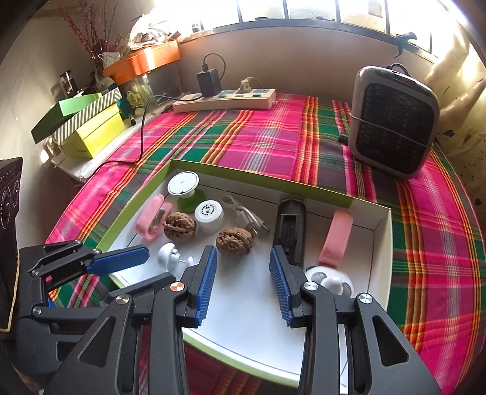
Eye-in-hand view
If a depth map placed the power strip at the distance where the walnut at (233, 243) really is, would the mapped distance for the power strip be too low or too high?
too low
A laser rangefinder at the camera fires one pulse that strikes both the walnut and the power strip. Does the reflection off the walnut come back later?
no
